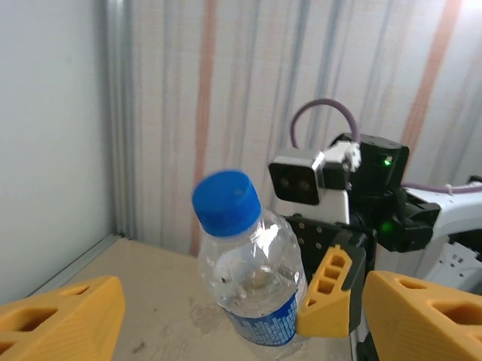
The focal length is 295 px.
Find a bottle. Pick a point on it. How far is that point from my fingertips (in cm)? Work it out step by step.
Where the fingertips would meet: at (240, 285), depth: about 9.4 cm
Bottle: at (252, 262), depth: about 14.5 cm
Forward = object depth - fingertip depth = 14.5 - 9.4 = 5.1 cm
Right of the fingertips: about 0.6 cm
Down from the fingertips: about 0.7 cm
Straight-line distance = sqrt(forward^2 + right^2 + down^2) = sqrt(5.1^2 + 0.6^2 + 0.7^2) = 5.2 cm
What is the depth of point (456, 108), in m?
0.654
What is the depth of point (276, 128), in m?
0.771
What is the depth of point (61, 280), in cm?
74.8
